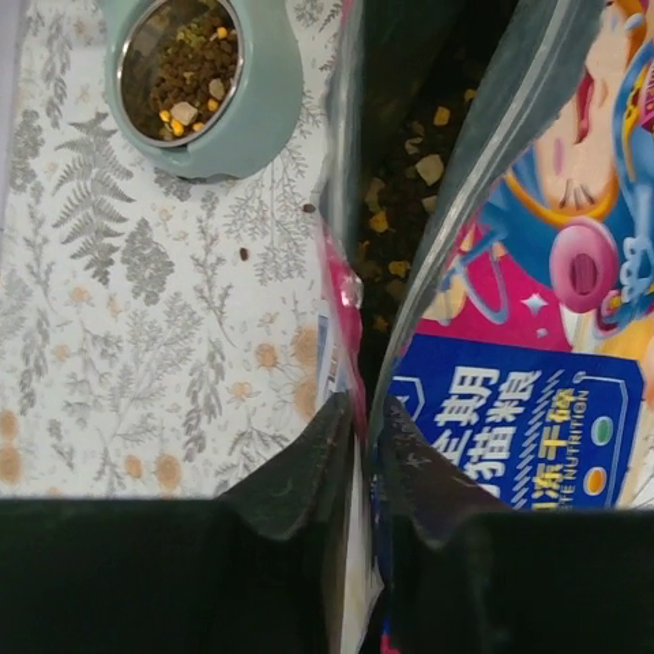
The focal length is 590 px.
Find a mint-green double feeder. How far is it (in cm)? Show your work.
Position in the image: (239, 139)
Edges: (106, 89), (301, 89)
Span in pixels = 301 - 106 = 195 px
Actual span ≈ 15.4 cm
Distance from the camera = focal length × actual span / span in pixels = 590 × 15.4 / 195 = 46.6 cm
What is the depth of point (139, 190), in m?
0.510
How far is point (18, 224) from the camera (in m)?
0.568
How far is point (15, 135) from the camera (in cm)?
56.5
